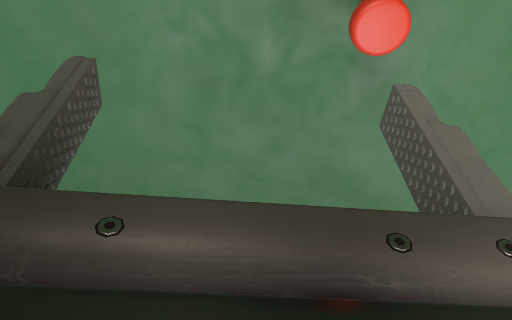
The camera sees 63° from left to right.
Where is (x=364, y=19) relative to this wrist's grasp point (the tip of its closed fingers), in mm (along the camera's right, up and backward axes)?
(67, 56, -81)

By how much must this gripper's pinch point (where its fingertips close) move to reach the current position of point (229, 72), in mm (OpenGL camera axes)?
(-17, 41, -159)

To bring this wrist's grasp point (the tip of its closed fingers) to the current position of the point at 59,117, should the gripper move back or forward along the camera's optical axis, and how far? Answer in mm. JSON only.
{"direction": "back", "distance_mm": 40}

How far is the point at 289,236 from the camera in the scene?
0.240 ft

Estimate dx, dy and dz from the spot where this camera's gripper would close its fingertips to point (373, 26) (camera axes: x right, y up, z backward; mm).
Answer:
(73, 53, -83)

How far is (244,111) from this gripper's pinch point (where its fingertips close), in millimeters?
181

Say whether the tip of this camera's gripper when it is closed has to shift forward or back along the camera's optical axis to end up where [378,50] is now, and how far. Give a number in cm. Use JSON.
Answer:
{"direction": "forward", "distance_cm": 9.2}

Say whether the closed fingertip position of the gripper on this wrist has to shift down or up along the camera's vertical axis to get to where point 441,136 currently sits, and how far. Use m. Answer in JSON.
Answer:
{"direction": "down", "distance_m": 0.018}

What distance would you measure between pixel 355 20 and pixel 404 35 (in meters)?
0.03

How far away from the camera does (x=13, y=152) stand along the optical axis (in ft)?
0.34

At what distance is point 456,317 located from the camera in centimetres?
6.3

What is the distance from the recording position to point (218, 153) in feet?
1.21

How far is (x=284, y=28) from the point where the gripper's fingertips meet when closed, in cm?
15.6

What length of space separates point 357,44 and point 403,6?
32 mm

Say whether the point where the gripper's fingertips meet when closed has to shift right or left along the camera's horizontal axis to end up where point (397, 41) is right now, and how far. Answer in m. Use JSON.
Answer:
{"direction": "right", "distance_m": 0.089}

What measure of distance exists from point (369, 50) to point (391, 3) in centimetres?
2.9

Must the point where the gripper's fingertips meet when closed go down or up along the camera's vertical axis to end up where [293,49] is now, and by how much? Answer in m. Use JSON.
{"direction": "up", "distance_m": 0.056}

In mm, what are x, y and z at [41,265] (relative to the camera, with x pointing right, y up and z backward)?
(-32, -16, -63)

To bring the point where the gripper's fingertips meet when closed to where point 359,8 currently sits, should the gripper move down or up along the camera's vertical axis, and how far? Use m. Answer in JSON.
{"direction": "up", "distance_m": 0.062}

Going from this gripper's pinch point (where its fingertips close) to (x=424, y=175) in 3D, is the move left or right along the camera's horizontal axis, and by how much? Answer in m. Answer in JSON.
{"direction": "right", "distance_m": 0.056}
